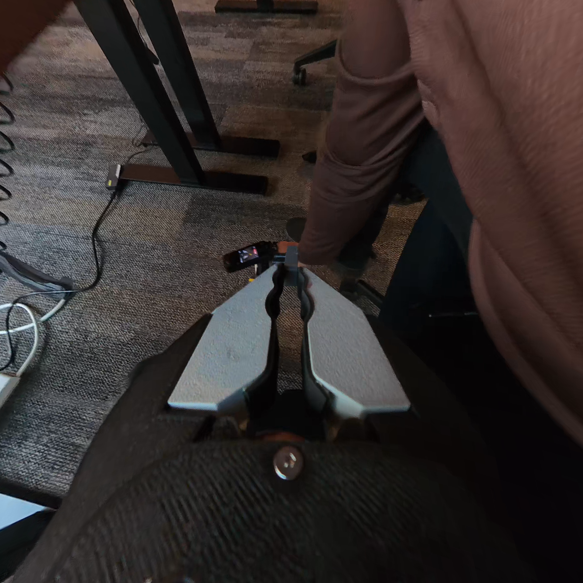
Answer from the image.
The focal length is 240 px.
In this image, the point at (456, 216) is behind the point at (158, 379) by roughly 160 mm.
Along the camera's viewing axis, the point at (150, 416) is 62 mm out.
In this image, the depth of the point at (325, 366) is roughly 75 mm.
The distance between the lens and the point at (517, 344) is 123 mm.
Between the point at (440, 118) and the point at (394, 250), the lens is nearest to the point at (440, 118).
